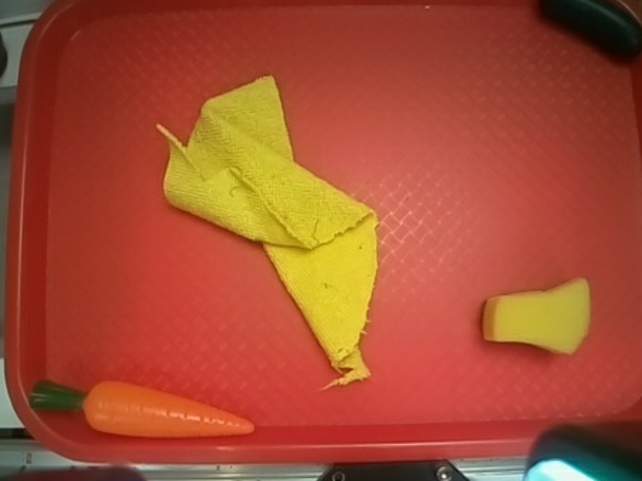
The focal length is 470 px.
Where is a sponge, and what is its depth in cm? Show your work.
Pixel: (549, 321)
Endpoints: (484, 316), (589, 316)
Size in pixels = 589 − 484 = 105 px
Real size ≈ 6.5 cm
Depth = focal length × real size / size in pixels = 470 × 6.5 / 105 = 29.1 cm
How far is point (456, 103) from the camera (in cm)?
30.6
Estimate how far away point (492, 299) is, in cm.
28.4
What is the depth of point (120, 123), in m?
0.301
